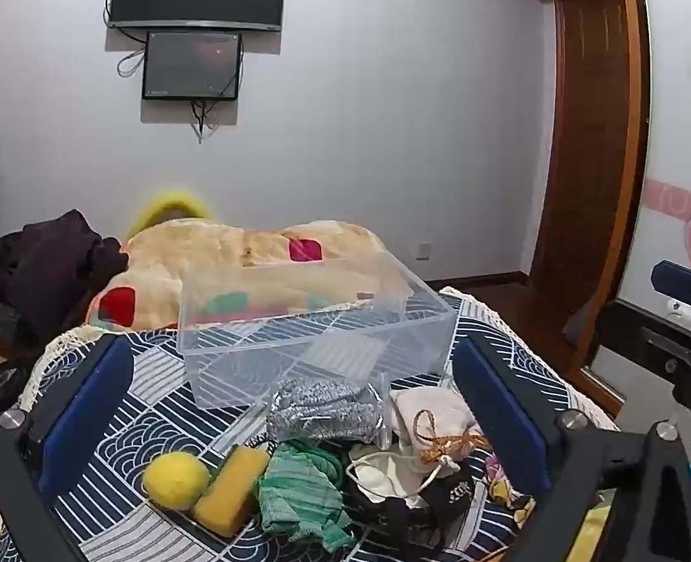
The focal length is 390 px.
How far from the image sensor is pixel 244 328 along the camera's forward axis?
0.455m

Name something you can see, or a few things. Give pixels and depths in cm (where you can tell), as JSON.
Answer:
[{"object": "clear plastic box", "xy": [311, 331]}, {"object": "blue patterned cloth", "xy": [143, 450], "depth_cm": 27.3}, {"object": "yellow ball", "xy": [176, 478], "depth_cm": 22.2}, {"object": "white drawstring pouch", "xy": [412, 407], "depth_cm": 27.0}, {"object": "wardrobe", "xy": [601, 135], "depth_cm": 171.0}, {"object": "folded beige blanket", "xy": [244, 254], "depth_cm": 87.2}]

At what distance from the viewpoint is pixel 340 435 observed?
10.60 inches

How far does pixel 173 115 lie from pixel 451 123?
4.548ft

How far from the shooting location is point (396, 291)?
47.7 cm

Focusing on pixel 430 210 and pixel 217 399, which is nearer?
pixel 217 399

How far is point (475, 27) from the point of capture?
170.2cm

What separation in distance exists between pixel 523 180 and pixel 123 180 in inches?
89.02

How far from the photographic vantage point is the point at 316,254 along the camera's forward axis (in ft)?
3.073

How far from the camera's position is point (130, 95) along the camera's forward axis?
49.95 inches

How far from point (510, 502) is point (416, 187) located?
6.039 ft

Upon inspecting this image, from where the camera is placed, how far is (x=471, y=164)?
2023 millimetres

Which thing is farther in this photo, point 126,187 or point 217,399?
point 126,187

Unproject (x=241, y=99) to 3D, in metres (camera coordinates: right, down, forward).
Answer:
(-0.428, -0.763, 1.455)

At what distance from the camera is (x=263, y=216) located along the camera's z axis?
170.8 centimetres

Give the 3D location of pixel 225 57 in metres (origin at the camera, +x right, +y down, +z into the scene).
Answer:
(-0.463, -0.885, 1.293)

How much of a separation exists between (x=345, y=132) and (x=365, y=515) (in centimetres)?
167.5

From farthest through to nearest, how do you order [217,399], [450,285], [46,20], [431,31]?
1. [450,285]
2. [431,31]
3. [46,20]
4. [217,399]
